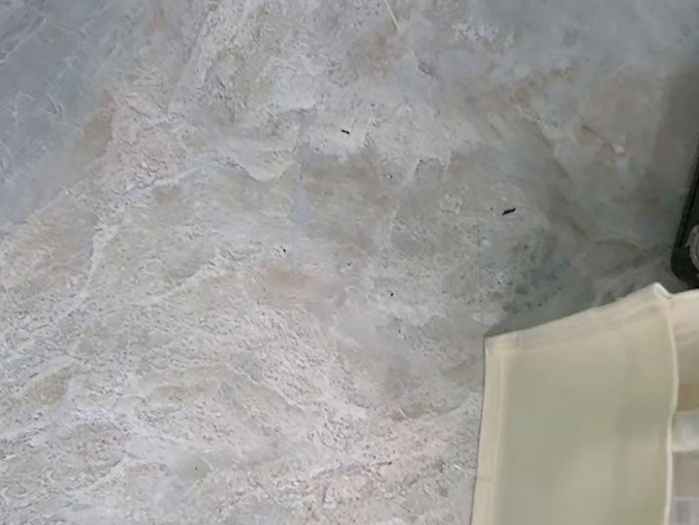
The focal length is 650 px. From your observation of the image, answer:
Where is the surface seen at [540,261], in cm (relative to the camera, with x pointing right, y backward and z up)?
(12.3, -40.5, -0.1)

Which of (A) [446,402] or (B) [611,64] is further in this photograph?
(B) [611,64]

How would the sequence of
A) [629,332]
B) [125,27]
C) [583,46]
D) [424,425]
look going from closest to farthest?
[629,332] → [424,425] → [125,27] → [583,46]

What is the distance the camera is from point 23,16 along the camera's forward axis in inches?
15.49

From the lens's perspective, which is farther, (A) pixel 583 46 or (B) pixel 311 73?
(A) pixel 583 46

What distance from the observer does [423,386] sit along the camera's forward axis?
0.370 meters

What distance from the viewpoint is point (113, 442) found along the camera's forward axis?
33.5cm

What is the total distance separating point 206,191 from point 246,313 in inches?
2.73

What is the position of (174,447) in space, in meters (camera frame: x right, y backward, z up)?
(-0.088, -0.339, -0.090)

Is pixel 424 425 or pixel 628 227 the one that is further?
pixel 628 227

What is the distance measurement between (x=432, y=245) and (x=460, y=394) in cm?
8.6

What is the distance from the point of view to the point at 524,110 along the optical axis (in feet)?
1.426

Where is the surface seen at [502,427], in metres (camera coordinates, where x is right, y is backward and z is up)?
(0.087, -0.353, -0.087)

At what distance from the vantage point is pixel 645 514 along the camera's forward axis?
221 millimetres

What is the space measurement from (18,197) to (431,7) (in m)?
0.273

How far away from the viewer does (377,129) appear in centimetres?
41.2

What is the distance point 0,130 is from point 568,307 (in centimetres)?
33.5

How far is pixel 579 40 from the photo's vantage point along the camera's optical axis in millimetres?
459

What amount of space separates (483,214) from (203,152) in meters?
0.171

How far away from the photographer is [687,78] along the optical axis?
1.536 feet

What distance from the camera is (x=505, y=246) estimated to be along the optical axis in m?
0.404

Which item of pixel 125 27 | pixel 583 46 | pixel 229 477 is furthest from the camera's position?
pixel 583 46

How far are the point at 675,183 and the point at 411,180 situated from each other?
193 millimetres
